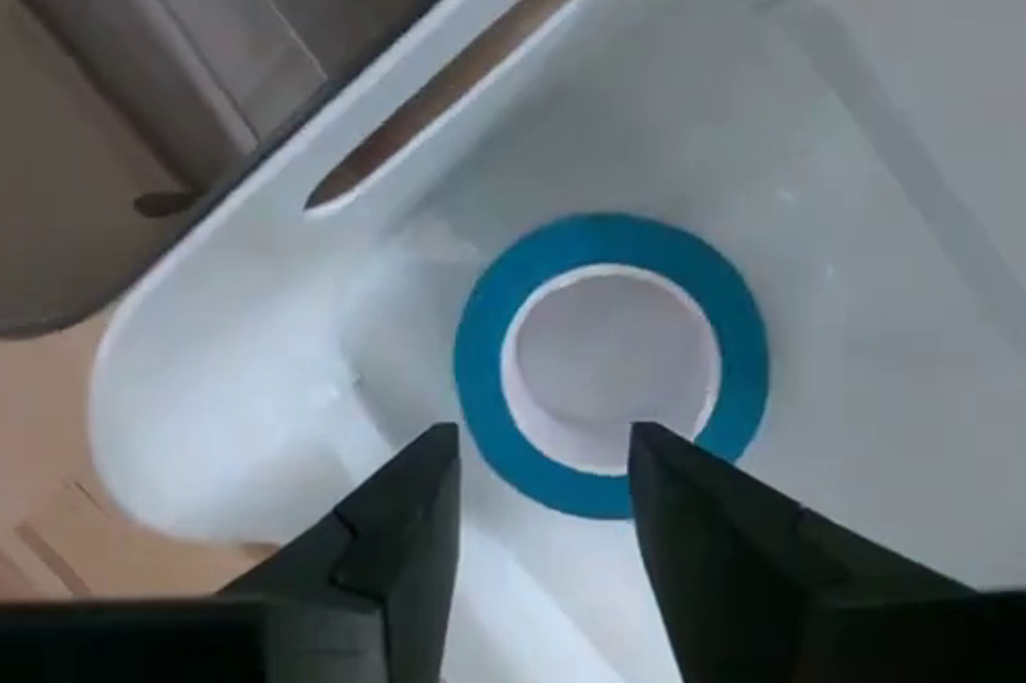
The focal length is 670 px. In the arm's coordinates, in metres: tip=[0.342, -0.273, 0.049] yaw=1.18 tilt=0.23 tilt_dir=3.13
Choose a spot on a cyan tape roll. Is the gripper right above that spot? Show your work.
Cyan tape roll: at (613, 364)
Where the gripper would land: (550, 387)
Error right in the picture ≈ 0.014 m
Error up in the picture ≈ 0.006 m
Picture right, in the arm's axes = (cos(yaw), sin(yaw)) = (cos(1.18), sin(1.18)) = (0.381, 0.925)
Picture up, in the arm's axes = (-sin(yaw), cos(yaw)) = (-0.925, 0.381)
Move = error right * picture right + error up * picture up = 0.014 * (0.381, 0.925) + 0.006 * (-0.925, 0.381) = (0.000, 0.015) m
New position = tip + move = (0.342, -0.273) + (0.000, 0.015) = (0.342, -0.258) m
Distance to move = sqrt(0.000^2 + 0.015^2) = 0.015 m
Lined up (within 0.02 m)? 0.015 < 0.02, so yes
